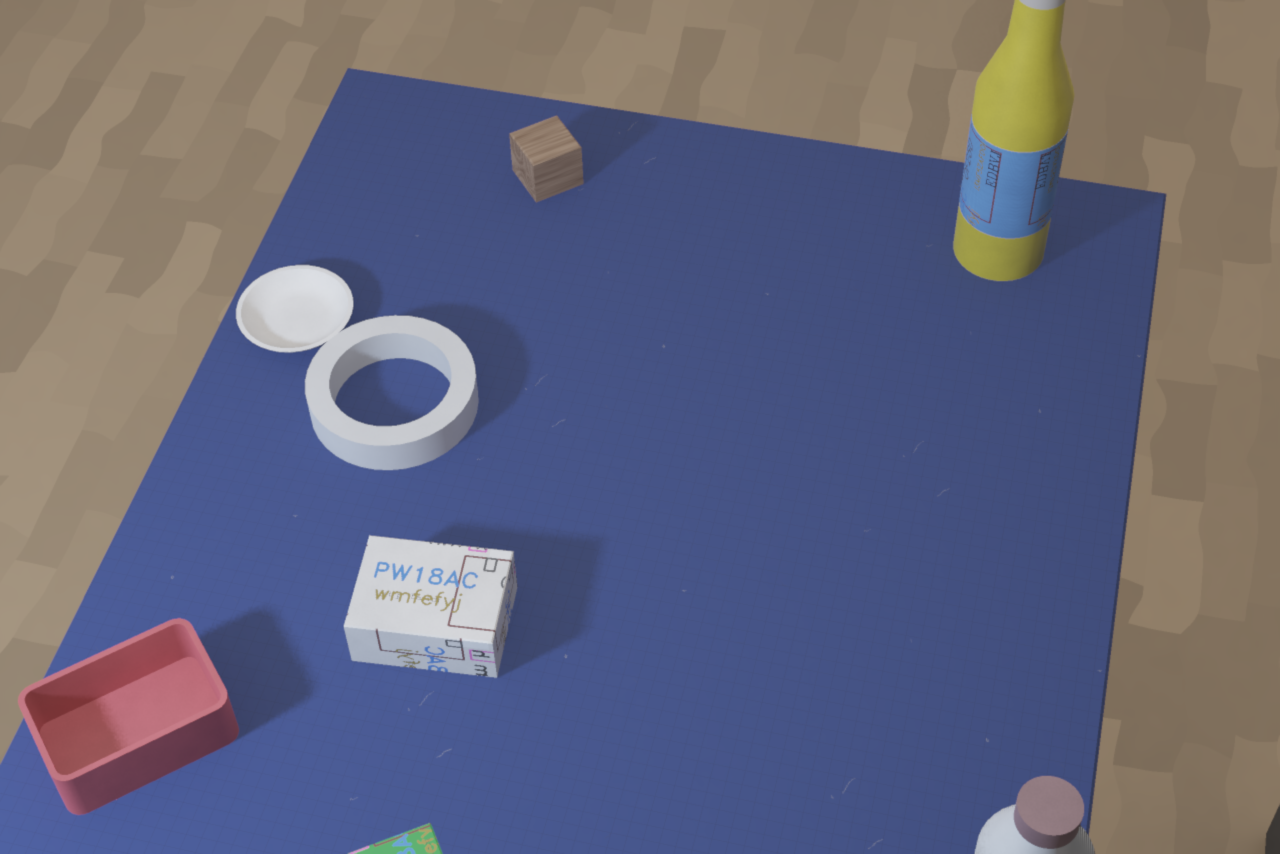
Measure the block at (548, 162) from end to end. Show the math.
True span ≈ 4.9 cm
Edge pixels: (533, 124), (560, 192)
Span in pixels = sqrt((560 - 533)^2 + (192 - 124)^2) = 73 px
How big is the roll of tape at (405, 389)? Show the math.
True span ≈ 10.3 cm
Edge pixels: (310, 411), (475, 374)
Span in pixels = sqrt((475 - 310)^2 + (411 - 374)^2) = 169 px
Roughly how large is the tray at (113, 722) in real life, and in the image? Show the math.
True span ≈ 10.6 cm
Edge pixels: (42, 757), (216, 672)
Span in pixels = sqrt((216 - 42)^2 + (757 - 672)^2) = 194 px
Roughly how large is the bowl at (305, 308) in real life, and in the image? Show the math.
True span ≈ 7.4 cm
Edge pixels: (237, 308), (351, 308)
Span in pixels = 351 - 237 = 114 px
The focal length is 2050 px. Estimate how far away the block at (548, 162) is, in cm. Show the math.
Distance = focal length * true span / span in pixels = 2050 * 4.9 / 73 = 137.6 cm
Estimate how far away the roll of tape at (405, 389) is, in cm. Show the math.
Distance = focal length * true span / span in pixels = 2050 * 10.3 / 169 = 124.9 cm
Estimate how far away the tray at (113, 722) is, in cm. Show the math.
Distance = focal length * true span / span in pixels = 2050 * 10.6 / 194 = 112.0 cm
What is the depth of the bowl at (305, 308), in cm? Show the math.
Distance = focal length * true span / span in pixels = 2050 * 7.4 / 114 = 133.1 cm
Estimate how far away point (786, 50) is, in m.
2.746
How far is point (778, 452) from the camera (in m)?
1.259
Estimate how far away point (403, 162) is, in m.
1.426
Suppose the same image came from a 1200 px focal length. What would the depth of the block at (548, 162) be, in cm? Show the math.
Distance = focal length * true span / span in pixels = 1200 * 4.9 / 73 = 80.5 cm
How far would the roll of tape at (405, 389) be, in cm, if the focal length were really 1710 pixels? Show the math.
Distance = focal length * true span / span in pixels = 1710 * 10.3 / 169 = 104.2 cm
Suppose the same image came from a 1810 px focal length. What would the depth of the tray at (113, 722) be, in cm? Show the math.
Distance = focal length * true span / span in pixels = 1810 * 10.6 / 194 = 98.9 cm
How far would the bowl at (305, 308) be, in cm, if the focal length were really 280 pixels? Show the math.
Distance = focal length * true span / span in pixels = 280 * 7.4 / 114 = 18.2 cm
